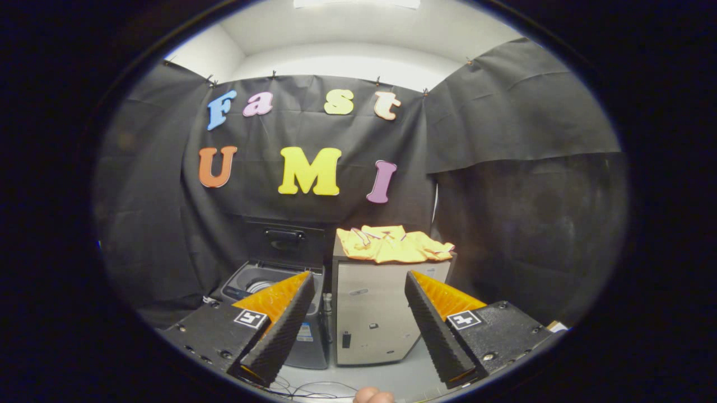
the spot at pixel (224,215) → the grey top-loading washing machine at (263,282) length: 58.9 cm.
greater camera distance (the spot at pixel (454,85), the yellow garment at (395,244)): The spot at pixel (454,85).
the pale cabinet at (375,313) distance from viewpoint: 50.6 cm.
